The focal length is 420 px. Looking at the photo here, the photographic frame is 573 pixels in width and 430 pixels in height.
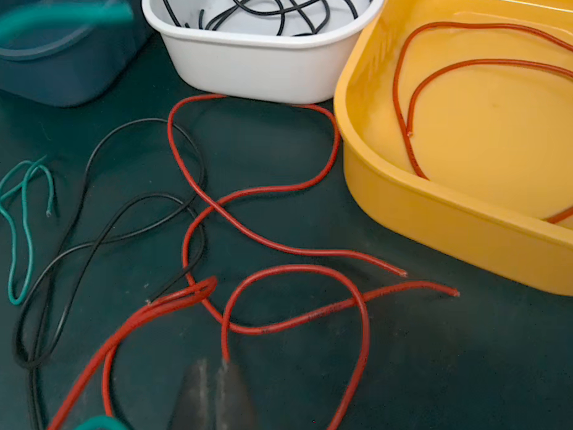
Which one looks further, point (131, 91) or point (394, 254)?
point (131, 91)

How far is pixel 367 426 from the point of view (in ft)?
0.688

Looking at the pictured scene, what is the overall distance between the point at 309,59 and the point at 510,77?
14.8 centimetres

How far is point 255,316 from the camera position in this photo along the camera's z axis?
230 millimetres

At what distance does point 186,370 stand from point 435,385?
0.382 feet

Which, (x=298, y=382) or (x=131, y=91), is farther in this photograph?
(x=131, y=91)

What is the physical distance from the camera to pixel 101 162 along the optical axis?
27.6 cm

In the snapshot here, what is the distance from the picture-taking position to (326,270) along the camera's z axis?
0.735ft

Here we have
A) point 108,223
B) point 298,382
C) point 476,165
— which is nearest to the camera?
point 298,382

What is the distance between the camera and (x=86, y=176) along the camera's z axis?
0.269 metres

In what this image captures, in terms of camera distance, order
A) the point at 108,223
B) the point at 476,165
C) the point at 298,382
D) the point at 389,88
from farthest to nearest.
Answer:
the point at 389,88 → the point at 476,165 → the point at 108,223 → the point at 298,382

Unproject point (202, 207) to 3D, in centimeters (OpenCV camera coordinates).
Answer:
(-5.4, -0.5, 26.1)

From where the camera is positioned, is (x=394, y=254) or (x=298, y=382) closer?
(x=298, y=382)

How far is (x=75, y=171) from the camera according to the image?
27.3cm

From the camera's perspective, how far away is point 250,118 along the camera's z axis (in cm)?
29.5

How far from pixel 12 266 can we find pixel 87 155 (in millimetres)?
86

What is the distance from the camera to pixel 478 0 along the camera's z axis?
13.42 inches

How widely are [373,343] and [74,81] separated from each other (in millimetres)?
248

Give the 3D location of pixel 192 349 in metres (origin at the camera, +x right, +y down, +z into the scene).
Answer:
(-0.050, 0.064, 0.221)

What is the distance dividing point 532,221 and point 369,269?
0.082 meters

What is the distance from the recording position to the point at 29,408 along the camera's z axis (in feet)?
0.665

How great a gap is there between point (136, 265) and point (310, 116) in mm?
151

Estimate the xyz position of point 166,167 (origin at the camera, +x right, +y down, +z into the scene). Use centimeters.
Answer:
(-8.3, -3.1, 27.5)
